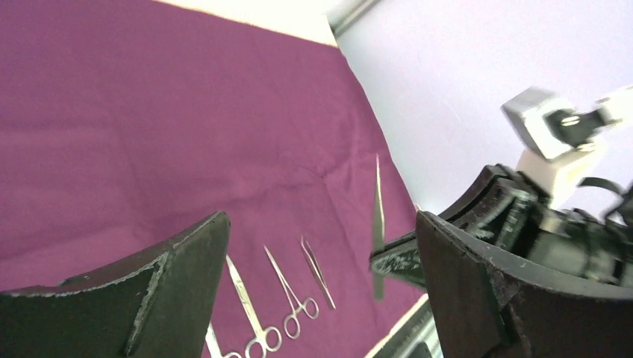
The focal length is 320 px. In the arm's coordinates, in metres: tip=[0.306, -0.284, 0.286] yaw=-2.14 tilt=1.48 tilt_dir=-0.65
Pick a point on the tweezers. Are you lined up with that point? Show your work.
Tweezers: pixel (315, 268)
Going straight down, the gripper lands at: (139, 305)
Error right in the picture: about 0.227 m
Error up in the picture: about 0.086 m
Picture right, in the arm's axes = (cos(yaw), sin(yaw)) = (cos(-2.14), sin(-2.14)) = (-0.539, -0.842)
Picture up, in the arm's axes = (-sin(yaw), cos(yaw)) = (0.842, -0.539)
Move = error right * picture right + error up * picture up = 0.227 * (-0.539, -0.842) + 0.086 * (0.842, -0.539) = (-0.050, -0.237) m
Target = tip + move = (0.306, -0.284) + (-0.050, -0.237) = (0.256, -0.521) m
Distance to move = sqrt((-0.050)^2 + (-0.237)^2) = 0.242 m
Lined up (within 0.02 m)? 0.242 >= 0.02, so no
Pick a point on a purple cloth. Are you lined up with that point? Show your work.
Purple cloth: pixel (183, 115)
Going straight down, the gripper lands at: (139, 305)
Error right in the picture: about -0.018 m (as if seen from straight overhead; perspective puts the point's pixel right of the landing spot)
Error up in the picture: about 0.236 m
Picture right, in the arm's axes = (cos(yaw), sin(yaw)) = (cos(-2.14), sin(-2.14)) = (-0.539, -0.842)
Picture up, in the arm's axes = (-sin(yaw), cos(yaw)) = (0.842, -0.539)
Move = error right * picture right + error up * picture up = -0.018 * (-0.539, -0.842) + 0.236 * (0.842, -0.539) = (0.208, -0.112) m
Target = tip + move = (0.306, -0.284) + (0.208, -0.112) = (0.514, -0.396) m
Distance to move = sqrt(0.208^2 + (-0.112)^2) = 0.236 m
Lined up (within 0.02 m)? 0.236 >= 0.02, so no
